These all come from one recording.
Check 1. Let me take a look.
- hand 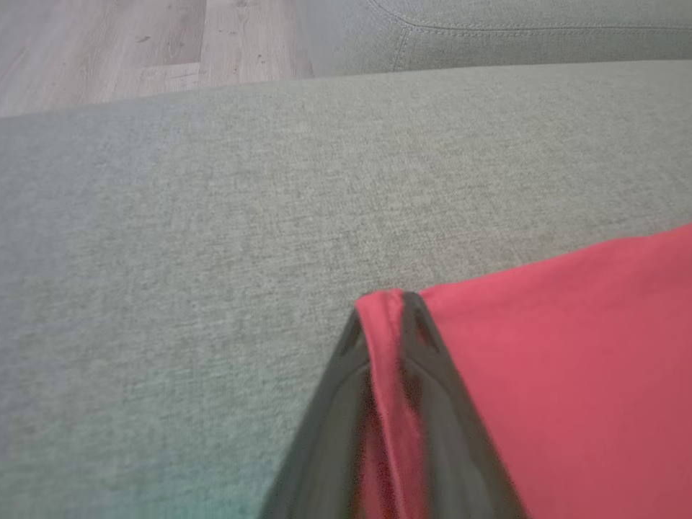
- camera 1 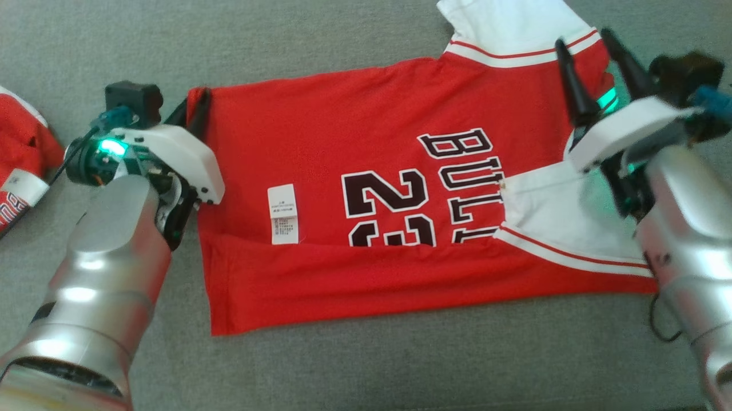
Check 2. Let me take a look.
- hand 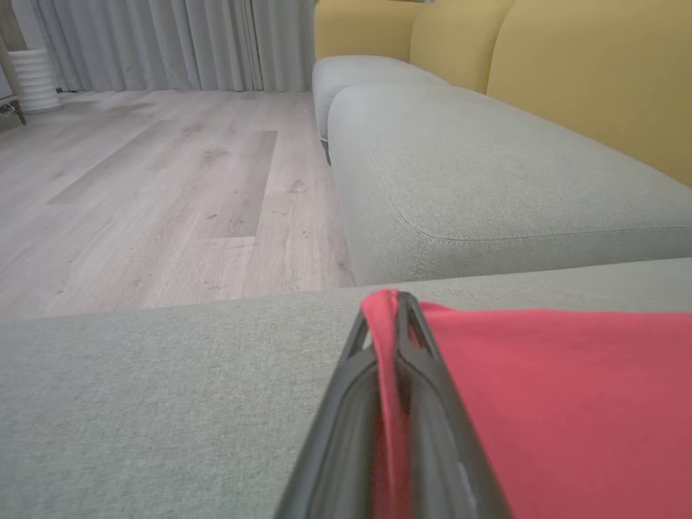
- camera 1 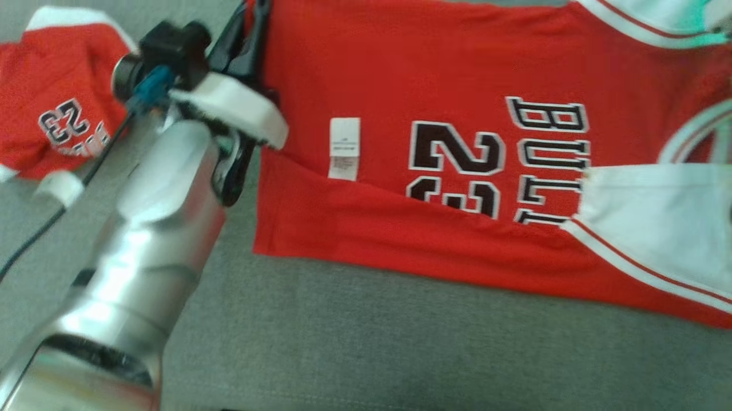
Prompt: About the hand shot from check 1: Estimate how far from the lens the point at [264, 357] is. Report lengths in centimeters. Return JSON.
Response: {"answer_cm": 10}

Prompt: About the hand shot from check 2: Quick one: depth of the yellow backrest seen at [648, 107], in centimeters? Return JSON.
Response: {"answer_cm": 66}

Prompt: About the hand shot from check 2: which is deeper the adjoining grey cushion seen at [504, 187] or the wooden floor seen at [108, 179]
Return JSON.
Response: {"answer": "wooden floor"}

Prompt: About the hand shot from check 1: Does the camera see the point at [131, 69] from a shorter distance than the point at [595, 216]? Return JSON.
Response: {"answer": false}

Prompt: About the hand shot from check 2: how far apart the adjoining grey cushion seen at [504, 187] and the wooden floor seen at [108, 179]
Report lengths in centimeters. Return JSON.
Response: {"answer_cm": 152}

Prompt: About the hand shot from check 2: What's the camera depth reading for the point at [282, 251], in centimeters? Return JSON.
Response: {"answer_cm": 103}

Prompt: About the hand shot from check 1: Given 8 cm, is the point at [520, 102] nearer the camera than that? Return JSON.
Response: {"answer": false}

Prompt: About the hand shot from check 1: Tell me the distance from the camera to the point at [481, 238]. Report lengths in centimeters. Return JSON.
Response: {"answer_cm": 12}

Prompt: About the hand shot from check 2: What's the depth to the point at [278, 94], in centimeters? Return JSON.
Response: {"answer_cm": 310}

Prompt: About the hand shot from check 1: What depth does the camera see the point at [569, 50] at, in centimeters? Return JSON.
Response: {"answer_cm": 34}

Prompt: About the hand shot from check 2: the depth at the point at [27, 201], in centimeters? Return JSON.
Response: {"answer_cm": 131}

